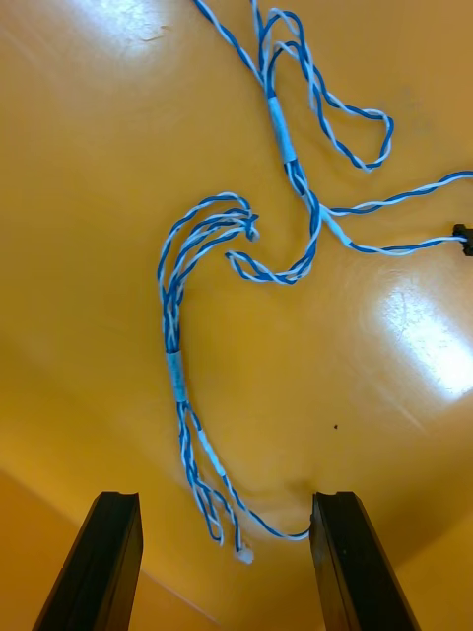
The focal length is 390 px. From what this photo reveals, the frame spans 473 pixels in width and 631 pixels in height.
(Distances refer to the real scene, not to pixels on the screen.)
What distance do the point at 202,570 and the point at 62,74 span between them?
0.204 meters

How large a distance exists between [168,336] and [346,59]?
0.108 m

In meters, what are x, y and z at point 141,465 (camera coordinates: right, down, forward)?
(-0.036, 0.062, 0.160)

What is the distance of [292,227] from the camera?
13.4cm

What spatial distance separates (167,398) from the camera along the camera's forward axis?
15.2cm

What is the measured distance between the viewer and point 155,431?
0.156m

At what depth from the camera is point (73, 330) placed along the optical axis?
0.474ft

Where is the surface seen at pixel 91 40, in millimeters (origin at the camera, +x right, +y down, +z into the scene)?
(-43, -86, 120)

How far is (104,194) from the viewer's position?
0.132 meters

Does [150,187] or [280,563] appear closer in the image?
[150,187]

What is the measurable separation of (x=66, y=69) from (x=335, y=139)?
89 mm

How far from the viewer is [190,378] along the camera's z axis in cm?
14.9

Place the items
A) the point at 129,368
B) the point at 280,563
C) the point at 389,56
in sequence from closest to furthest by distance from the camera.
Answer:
the point at 389,56, the point at 129,368, the point at 280,563

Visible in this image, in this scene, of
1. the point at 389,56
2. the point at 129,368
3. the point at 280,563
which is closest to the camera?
the point at 389,56

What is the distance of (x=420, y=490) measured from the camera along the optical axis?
0.531 ft

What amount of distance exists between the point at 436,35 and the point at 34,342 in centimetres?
17.0

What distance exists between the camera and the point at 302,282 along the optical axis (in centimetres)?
13.9

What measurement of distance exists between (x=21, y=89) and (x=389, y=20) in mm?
118

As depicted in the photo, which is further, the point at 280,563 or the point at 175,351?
the point at 280,563

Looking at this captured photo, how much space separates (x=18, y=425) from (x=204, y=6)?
16.3cm

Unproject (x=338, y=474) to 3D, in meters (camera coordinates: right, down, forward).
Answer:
(0.046, 0.066, 0.160)

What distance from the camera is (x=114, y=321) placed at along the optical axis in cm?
14.4

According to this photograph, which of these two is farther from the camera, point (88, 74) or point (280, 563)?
point (280, 563)
